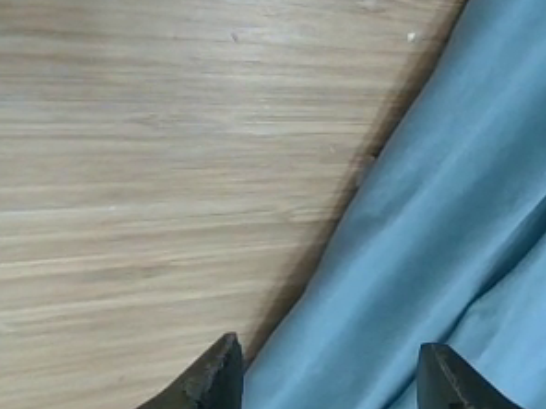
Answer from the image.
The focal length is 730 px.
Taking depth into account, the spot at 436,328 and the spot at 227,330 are 9.6 centimeters apart.
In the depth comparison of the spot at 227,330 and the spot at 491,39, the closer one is the spot at 491,39.
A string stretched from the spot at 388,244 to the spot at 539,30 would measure 8.9 centimeters.
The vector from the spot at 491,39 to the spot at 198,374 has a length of 16.0 centimeters.
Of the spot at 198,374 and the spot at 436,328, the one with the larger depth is the spot at 436,328.
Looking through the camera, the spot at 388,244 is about 26.1 centimeters away.
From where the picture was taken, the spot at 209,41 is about 20.3 centimeters away.
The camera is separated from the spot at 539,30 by 23.5 centimeters.
